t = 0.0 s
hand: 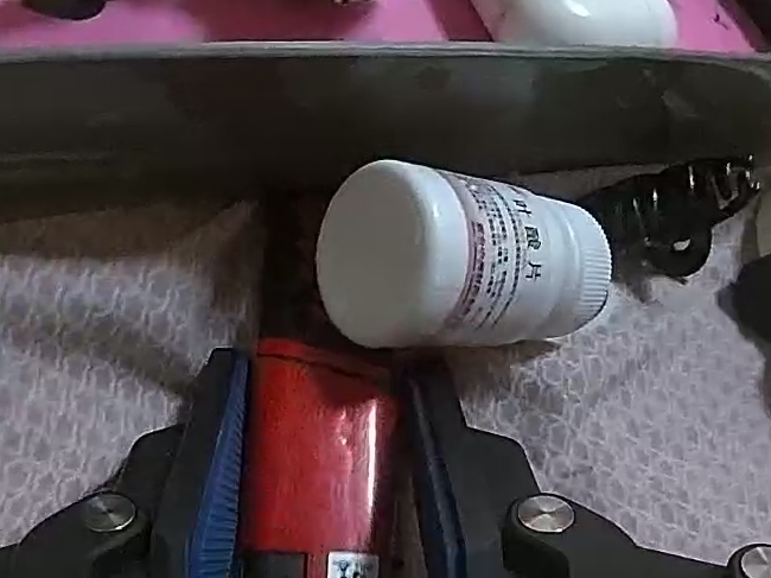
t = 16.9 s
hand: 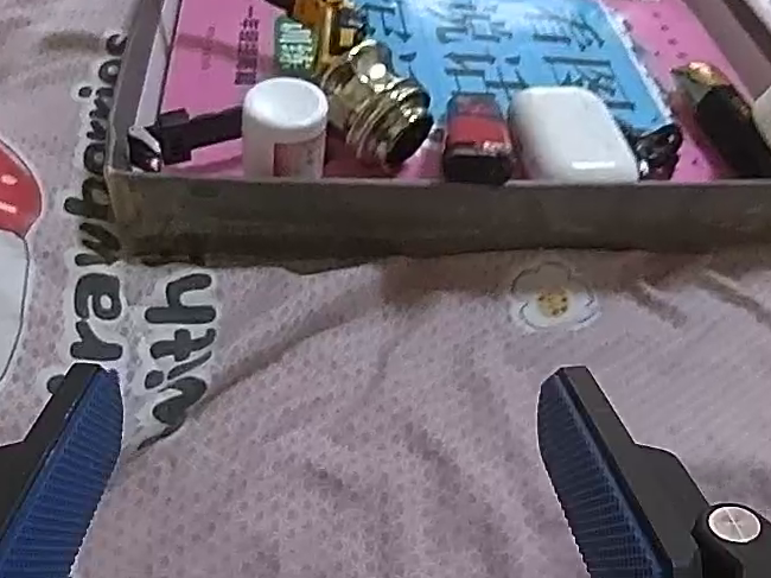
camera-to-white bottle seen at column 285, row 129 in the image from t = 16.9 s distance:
22 cm
